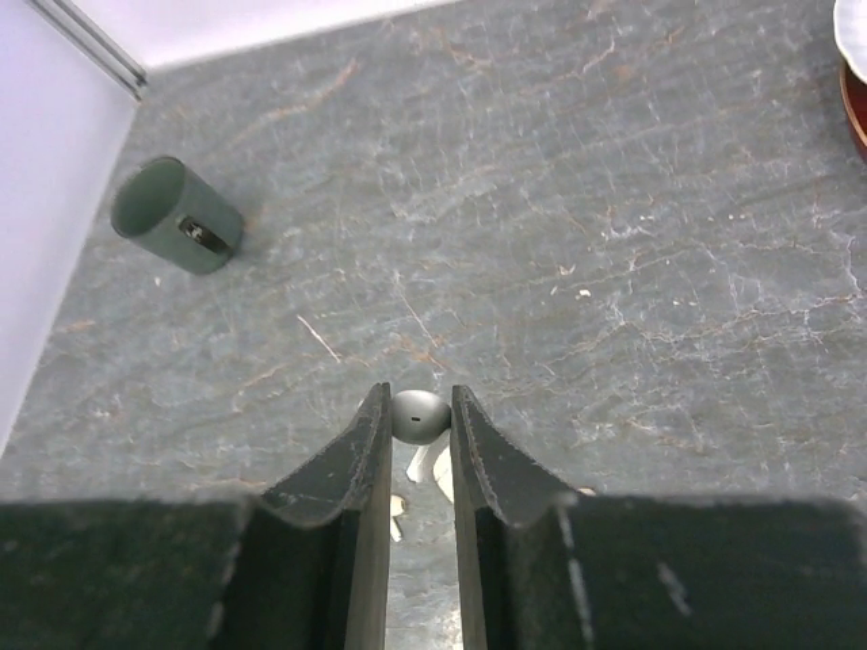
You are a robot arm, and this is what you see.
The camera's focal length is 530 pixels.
**Question:** Out of the earbud at (420, 413) and the green mug at (182, 215), which one is the farther away? Reply in plain English.
**Answer:** The green mug sits farther back.

**Question:** Grasp planning: width of the green mug at (182, 215)? Reply in plain English.
**Answer:** 85 millimeters wide.

**Question:** Can you estimate how long the green mug at (182, 215) is? Reply in plain English.
**Answer:** I'd say 120 millimeters.

